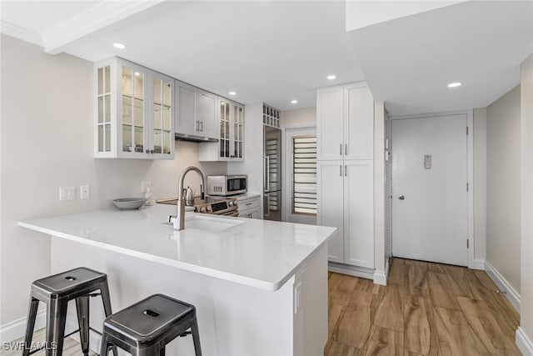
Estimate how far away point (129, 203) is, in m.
2.61
